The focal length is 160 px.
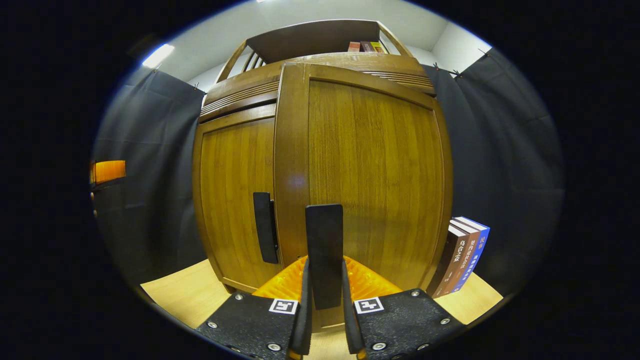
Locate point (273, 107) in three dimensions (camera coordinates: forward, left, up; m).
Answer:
(0.269, 0.093, 0.167)

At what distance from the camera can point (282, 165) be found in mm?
175

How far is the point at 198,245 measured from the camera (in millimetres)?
766

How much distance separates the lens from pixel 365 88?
0.196 metres

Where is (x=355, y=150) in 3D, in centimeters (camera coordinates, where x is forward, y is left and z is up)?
(20.2, -4.4, 4.9)

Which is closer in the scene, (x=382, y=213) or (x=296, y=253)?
(x=296, y=253)

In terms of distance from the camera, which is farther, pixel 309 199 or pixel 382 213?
pixel 382 213

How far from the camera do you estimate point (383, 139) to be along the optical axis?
0.210 metres

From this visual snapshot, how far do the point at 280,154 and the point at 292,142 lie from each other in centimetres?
2.1

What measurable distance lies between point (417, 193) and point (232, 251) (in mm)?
419

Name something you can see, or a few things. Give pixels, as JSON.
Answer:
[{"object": "wooden floor", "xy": [185, 295]}]

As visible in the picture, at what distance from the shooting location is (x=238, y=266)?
1.039ft

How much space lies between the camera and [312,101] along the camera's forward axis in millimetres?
184

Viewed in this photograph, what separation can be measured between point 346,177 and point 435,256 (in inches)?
10.56

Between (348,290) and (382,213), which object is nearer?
(348,290)

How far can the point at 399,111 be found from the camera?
211mm

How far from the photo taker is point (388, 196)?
216mm
